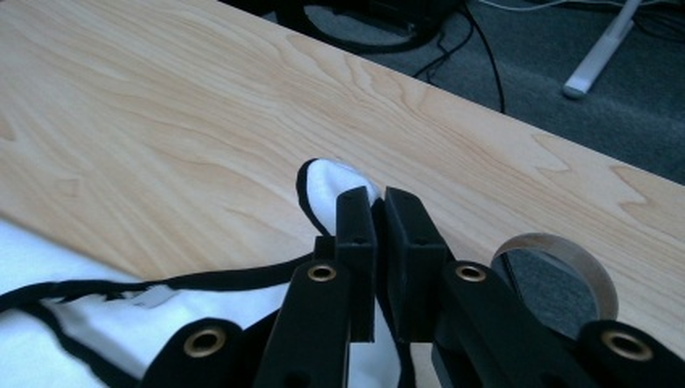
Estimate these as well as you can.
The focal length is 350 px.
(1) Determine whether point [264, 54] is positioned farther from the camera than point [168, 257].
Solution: yes
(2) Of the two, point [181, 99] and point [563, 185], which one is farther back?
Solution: Point [181, 99] is more distant.
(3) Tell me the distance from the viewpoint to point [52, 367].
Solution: 147 mm from the camera.
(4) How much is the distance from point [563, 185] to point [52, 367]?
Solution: Somewhere around 248 mm.
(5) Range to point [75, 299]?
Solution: Estimated at 158 mm.
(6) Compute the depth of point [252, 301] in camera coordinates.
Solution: 153 mm.
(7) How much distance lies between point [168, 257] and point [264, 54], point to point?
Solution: Roughly 169 mm.
